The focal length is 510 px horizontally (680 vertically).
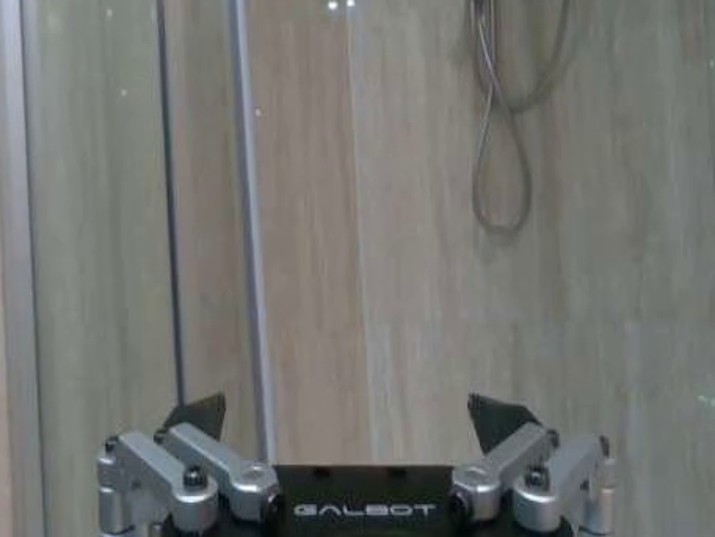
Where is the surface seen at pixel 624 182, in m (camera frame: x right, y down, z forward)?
(0.500, -0.121, 0.988)

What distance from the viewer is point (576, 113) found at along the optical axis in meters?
1.034

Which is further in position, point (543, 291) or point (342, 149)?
point (342, 149)

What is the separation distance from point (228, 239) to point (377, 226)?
435 millimetres

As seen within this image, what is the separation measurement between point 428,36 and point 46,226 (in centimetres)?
88.1

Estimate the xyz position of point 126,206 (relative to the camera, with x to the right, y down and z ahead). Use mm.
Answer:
(-386, -77, 826)

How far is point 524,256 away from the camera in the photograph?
110.3cm

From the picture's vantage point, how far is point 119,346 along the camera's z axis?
803mm

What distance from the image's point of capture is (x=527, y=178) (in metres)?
1.093

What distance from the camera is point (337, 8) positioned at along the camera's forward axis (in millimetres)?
1335

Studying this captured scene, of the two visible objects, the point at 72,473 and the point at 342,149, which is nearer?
the point at 72,473

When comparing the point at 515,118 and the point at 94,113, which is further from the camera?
the point at 515,118

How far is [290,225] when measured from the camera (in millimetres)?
1171

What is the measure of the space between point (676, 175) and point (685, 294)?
15.9cm

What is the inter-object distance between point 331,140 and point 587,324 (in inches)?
26.08

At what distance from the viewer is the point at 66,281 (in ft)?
2.433

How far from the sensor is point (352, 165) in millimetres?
1352

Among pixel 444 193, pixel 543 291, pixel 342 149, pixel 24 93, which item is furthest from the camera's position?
pixel 342 149

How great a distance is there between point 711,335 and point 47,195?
1089mm

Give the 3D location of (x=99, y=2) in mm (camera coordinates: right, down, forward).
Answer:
(-411, -318, 775)

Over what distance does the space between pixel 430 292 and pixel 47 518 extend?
0.842 metres

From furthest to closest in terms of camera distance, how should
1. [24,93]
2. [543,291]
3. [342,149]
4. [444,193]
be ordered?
[342,149] > [444,193] > [543,291] > [24,93]

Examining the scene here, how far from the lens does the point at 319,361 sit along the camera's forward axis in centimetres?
122.4
